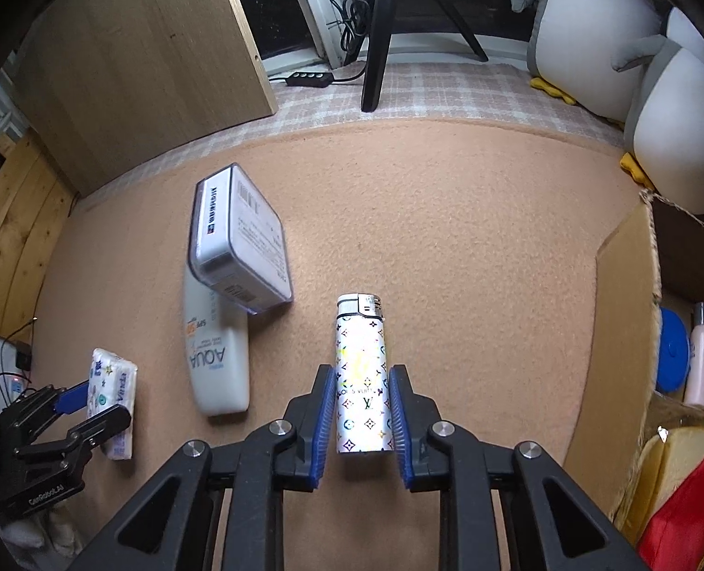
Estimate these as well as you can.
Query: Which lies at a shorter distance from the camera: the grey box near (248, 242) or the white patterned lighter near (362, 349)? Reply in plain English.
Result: The white patterned lighter sits closer.
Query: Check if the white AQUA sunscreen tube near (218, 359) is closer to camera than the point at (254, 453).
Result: No.
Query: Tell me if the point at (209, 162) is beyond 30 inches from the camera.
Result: No.
